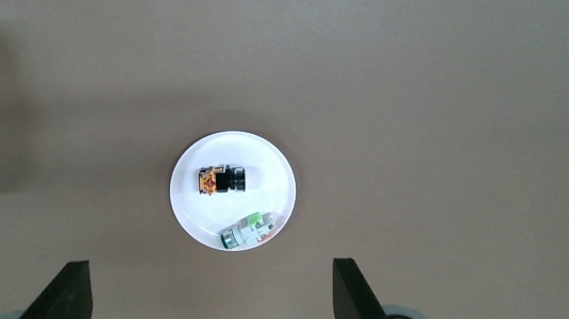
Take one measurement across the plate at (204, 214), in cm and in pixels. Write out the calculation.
True size ≈ 18.4 cm
Edges: (170, 190), (295, 190)
Apparent size = 295 - 170 = 125 px
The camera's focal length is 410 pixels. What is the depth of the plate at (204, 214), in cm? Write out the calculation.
Depth = focal length × true size / apparent size = 410 × 18.4 / 125 = 60.4 cm
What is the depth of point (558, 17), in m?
0.582
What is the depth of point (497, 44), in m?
0.588
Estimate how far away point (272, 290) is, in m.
0.652
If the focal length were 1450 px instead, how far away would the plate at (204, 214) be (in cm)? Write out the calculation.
Depth = focal length × true size / apparent size = 1450 × 18.4 / 125 = 213.4 cm
